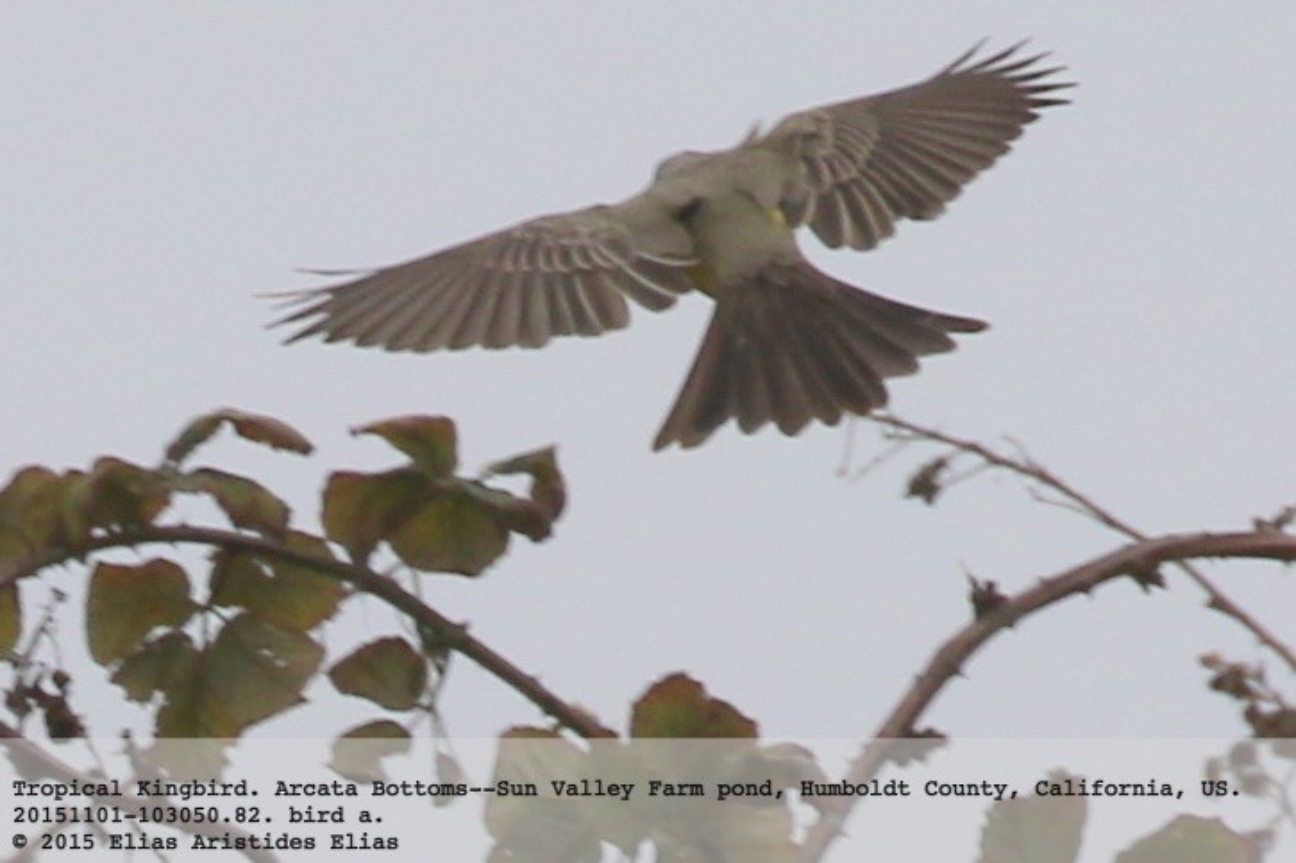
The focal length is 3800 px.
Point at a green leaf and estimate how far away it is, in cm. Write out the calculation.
Location: (240, 427)
Edges: (167, 447), (304, 436)
Apparent span = sqrt((304 - 167)**2 + (447 - 436)**2) = 137 px
Physical span ~ 6.0 cm
Distance = focal length * physical span / apparent span = 3800 * 6.0 / 137 = 166.4 cm
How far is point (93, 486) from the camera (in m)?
1.648
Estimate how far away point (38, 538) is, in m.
1.650
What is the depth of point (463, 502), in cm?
167.9
